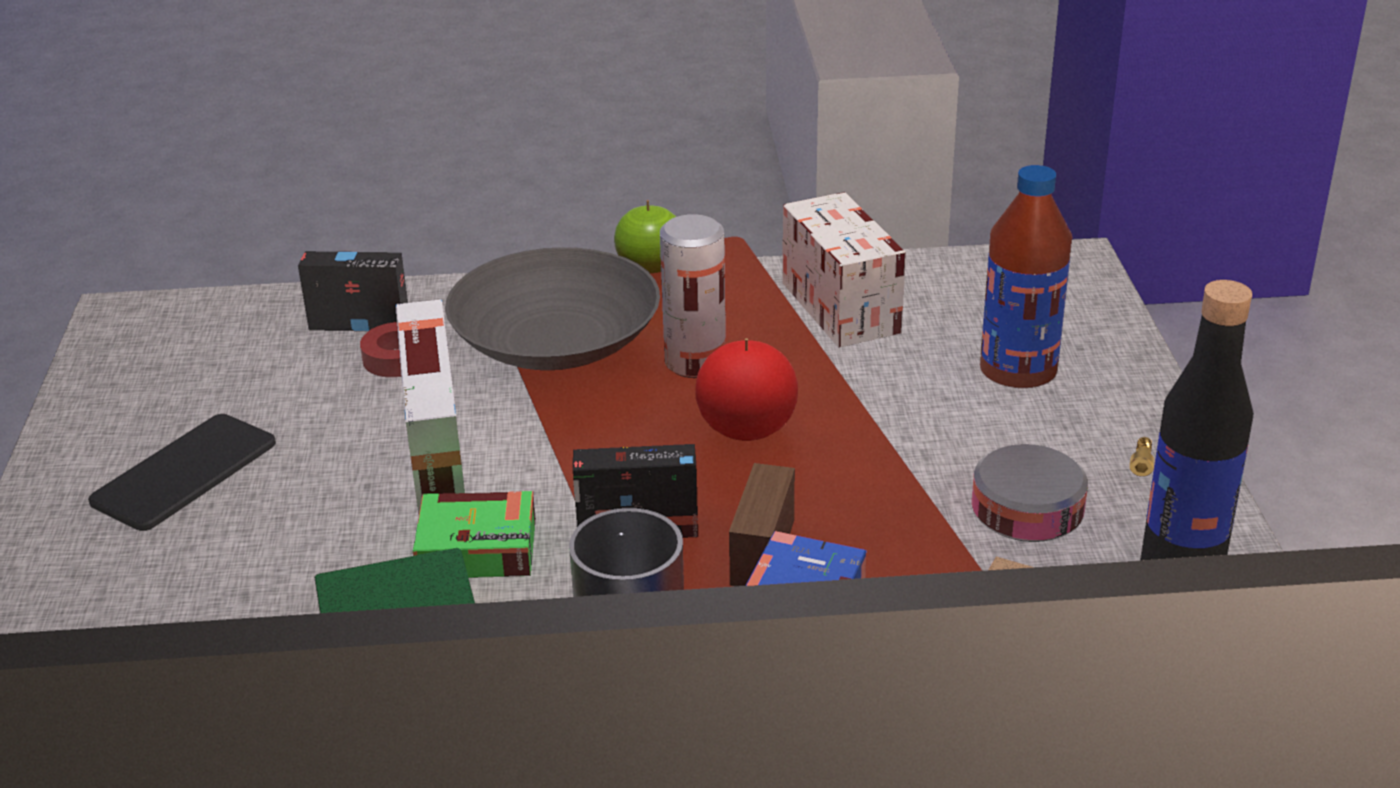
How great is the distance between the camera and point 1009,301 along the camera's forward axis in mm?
1432

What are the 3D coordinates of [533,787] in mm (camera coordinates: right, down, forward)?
(-65, 153, 681)

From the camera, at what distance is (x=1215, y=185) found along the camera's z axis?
10.187 feet

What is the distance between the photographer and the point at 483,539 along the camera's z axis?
1.27 meters

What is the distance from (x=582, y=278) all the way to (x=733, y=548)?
1.425 feet

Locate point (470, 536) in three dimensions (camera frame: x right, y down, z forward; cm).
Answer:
(-16.8, 10.4, 127.5)

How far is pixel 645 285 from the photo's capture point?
155.6 cm

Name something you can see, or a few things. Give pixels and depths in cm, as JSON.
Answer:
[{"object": "can", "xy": [692, 291], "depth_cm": 144.2}, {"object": "bottle", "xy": [1203, 437], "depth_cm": 117.7}]

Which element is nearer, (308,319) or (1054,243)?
(1054,243)

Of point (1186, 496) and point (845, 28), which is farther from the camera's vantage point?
point (845, 28)

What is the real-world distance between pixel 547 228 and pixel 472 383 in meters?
2.07

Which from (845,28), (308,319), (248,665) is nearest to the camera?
(248,665)

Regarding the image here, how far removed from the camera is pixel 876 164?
123.08 inches

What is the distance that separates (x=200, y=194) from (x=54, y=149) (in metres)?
0.45

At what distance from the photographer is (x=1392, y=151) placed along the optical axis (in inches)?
147.56

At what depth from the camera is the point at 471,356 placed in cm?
153.3

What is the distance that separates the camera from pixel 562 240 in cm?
349.3

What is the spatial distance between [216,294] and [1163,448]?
2.928 ft
